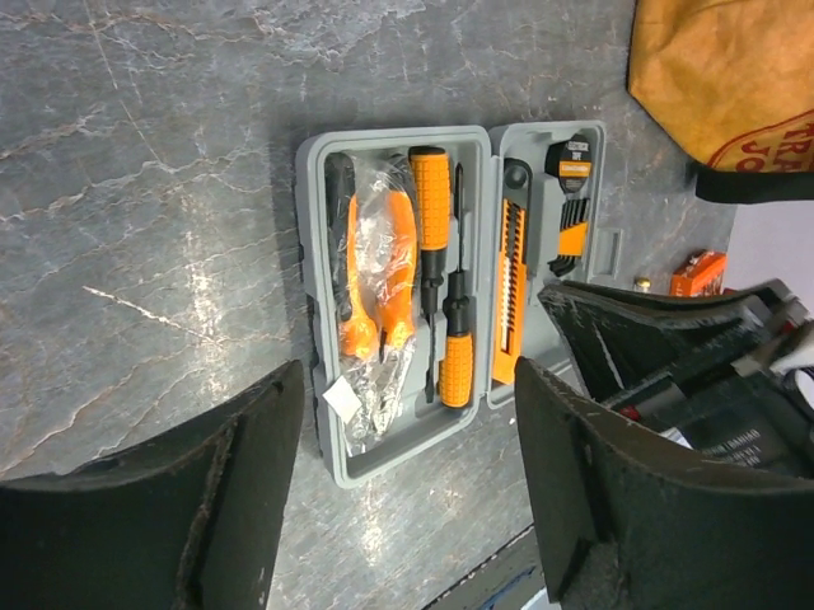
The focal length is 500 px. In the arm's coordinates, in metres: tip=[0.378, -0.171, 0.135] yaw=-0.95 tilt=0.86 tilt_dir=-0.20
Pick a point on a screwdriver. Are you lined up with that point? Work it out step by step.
Screwdriver: at (427, 159)
Going straight down, the gripper lands at: (242, 284)
Offset right in the picture ≈ 0.099 m
Offset up in the picture ≈ 0.057 m
Picture right, in the arm's axes = (cos(yaw), sin(yaw)) = (cos(-0.95), sin(-0.95)) = (0.582, -0.813)
Picture up, in the arm's axes = (-sin(yaw), cos(yaw)) = (0.813, 0.582)
Move = offset right × picture right + offset up × picture up = 0.099 × (0.582, -0.813) + 0.057 × (0.813, 0.582) = (0.104, -0.047) m
Goal = tip + move = (0.378, -0.171) + (0.104, -0.047) = (0.482, -0.218) m
Length of the move = √(0.104² + (-0.047)²) = 0.114 m
Lined up (within 0.02 m)? 0.114 ≥ 0.02, so no
